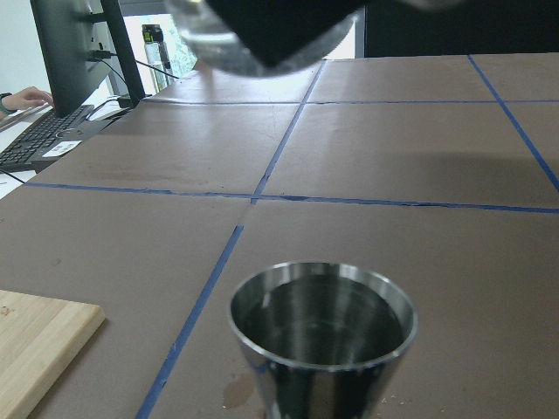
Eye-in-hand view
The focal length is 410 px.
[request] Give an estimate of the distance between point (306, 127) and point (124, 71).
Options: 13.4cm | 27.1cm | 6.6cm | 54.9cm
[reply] 54.9cm
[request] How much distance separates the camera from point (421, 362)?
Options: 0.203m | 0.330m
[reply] 0.330m
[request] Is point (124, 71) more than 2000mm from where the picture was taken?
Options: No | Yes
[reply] No
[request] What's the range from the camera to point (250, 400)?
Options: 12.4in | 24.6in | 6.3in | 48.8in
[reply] 12.4in
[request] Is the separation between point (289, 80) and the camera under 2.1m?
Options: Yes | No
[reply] Yes
